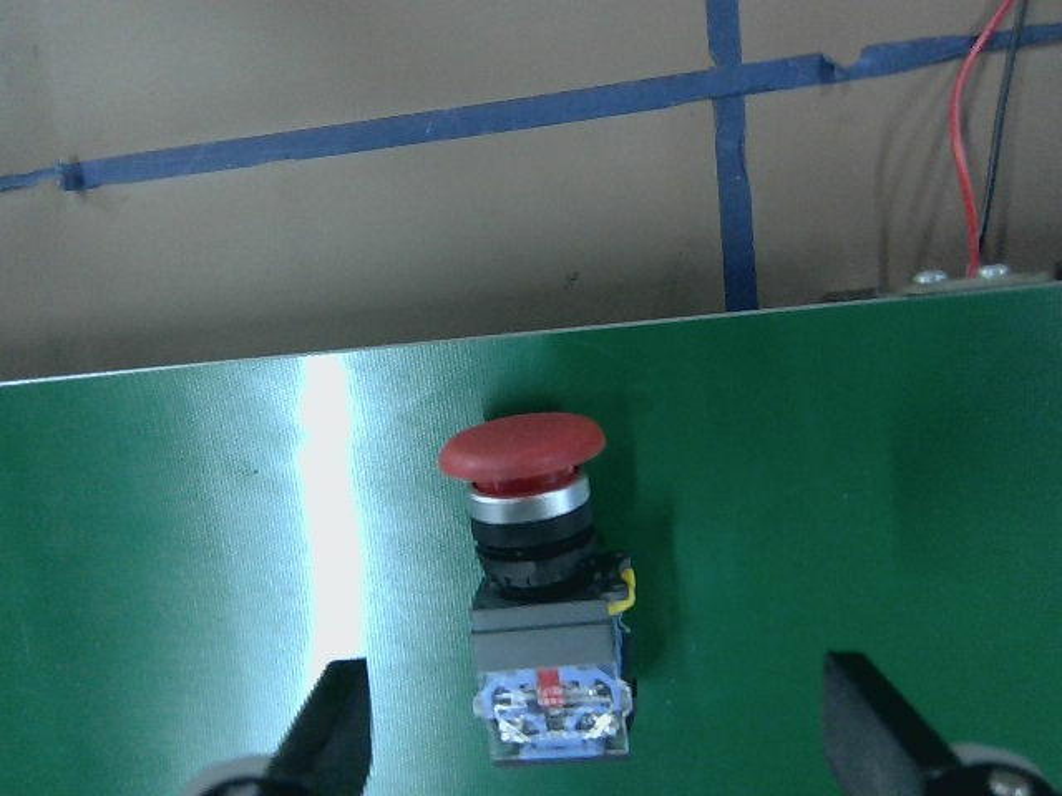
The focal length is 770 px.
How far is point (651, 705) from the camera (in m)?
0.201
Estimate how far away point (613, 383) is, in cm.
19.5
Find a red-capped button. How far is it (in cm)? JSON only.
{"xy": [521, 455], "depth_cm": 17.7}
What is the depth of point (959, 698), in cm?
19.0
